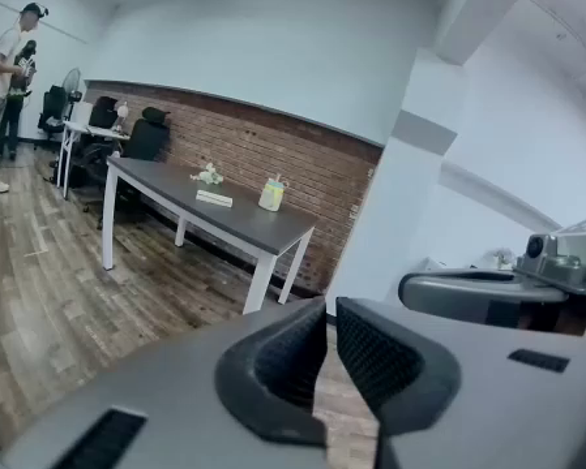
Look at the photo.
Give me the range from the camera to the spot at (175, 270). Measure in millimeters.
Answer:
Roughly 1485 millimeters.
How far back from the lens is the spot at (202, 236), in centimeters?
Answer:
About 190.2 centimeters from the camera.
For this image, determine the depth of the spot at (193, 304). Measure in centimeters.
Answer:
Around 126.7 centimeters.
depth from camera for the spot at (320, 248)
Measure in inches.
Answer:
It's 62.7 inches away.
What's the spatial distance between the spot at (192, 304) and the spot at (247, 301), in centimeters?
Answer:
roughly 71.4 centimeters
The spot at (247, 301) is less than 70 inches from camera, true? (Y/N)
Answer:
Y.
